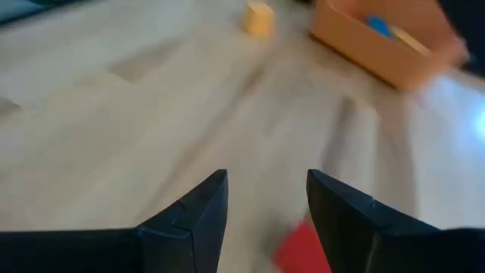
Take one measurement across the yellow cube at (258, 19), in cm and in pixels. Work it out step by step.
Real size: about 3.7 cm
Edges: (245, 19), (273, 19)
Apparent size = 273 - 245 = 28 px
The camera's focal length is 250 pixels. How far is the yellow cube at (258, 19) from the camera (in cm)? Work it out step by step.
Distance = focal length * real size / apparent size = 250 * 3.7 / 28 = 33.0 cm
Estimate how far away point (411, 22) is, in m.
0.373
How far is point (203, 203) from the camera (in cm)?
7.3
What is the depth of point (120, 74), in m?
0.226
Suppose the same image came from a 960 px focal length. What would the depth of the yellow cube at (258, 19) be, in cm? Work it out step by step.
Distance = focal length * real size / apparent size = 960 * 3.7 / 28 = 126.9 cm
